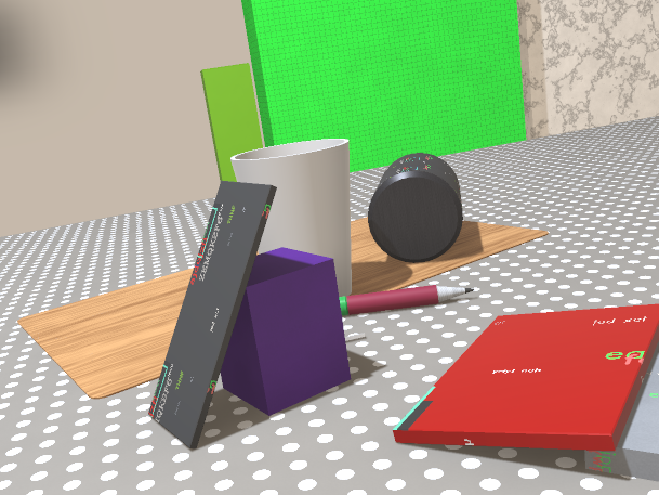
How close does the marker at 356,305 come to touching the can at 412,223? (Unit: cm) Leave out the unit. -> 8.6
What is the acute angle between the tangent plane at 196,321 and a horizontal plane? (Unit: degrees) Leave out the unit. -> 59
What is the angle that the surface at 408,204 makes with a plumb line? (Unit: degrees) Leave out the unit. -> 0
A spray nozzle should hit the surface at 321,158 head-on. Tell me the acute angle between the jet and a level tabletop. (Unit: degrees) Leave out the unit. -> 7
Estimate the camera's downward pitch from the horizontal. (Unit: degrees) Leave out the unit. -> 14
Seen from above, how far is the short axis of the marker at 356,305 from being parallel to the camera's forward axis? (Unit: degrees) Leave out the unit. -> 1
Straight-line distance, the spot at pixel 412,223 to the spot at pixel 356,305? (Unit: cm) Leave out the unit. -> 11.5
